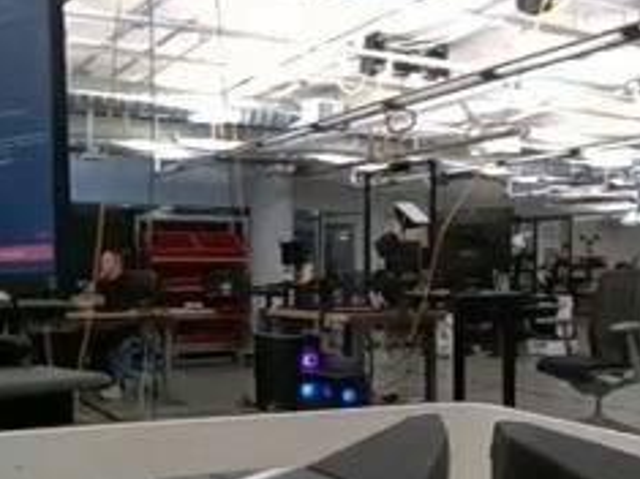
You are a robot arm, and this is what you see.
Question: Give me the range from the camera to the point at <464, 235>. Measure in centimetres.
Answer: 514.3 centimetres

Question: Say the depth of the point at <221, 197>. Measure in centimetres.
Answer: 582.4 centimetres

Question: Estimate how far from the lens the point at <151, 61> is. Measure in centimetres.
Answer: 558.0 centimetres

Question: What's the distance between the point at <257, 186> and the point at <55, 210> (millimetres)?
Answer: 4821 millimetres

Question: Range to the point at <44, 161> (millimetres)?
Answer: 1046 millimetres

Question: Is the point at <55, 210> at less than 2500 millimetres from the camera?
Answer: Yes

